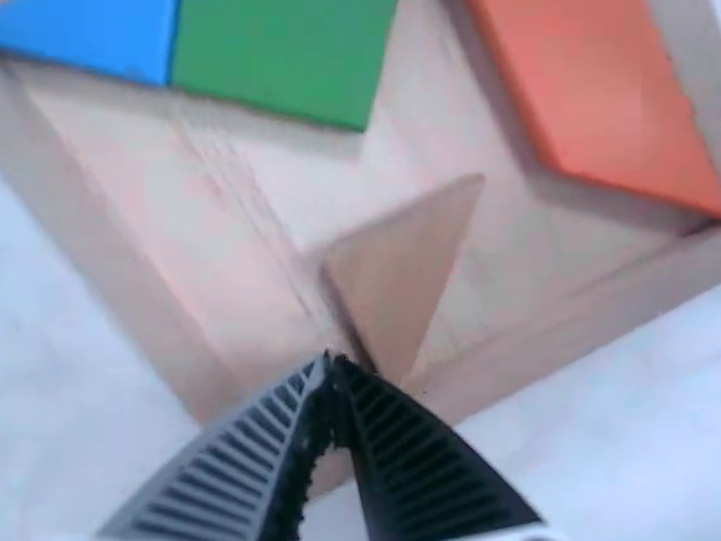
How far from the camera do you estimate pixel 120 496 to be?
13.3 cm

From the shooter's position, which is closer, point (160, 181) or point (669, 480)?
point (160, 181)

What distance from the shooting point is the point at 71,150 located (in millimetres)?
111

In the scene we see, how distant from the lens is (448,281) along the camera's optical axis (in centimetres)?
11.8

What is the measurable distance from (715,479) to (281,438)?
0.107m

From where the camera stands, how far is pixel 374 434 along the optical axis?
10.1 centimetres

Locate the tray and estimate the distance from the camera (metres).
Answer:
[60, 207], 0.108 metres

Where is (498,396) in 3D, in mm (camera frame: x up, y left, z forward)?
(-27, -30, 120)

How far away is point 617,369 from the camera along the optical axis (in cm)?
12.6

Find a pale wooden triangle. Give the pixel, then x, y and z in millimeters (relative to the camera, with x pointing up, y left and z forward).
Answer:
[400, 281], at (-2, -8, 117)

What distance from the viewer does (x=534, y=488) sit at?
0.133 metres

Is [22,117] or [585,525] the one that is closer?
[22,117]

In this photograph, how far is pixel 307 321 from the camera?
12.0cm

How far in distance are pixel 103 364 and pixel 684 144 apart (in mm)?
126

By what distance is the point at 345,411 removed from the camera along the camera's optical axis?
0.113 m

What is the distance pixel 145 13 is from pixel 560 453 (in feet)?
0.411

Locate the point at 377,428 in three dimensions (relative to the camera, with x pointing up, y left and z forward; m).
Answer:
(-0.029, -0.003, 0.102)

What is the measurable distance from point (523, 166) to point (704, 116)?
0.033 metres
